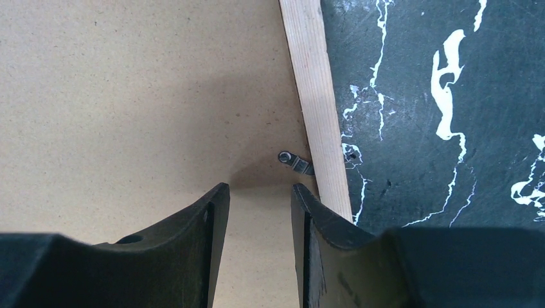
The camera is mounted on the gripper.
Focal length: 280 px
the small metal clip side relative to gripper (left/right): right
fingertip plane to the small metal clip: 0.006 m
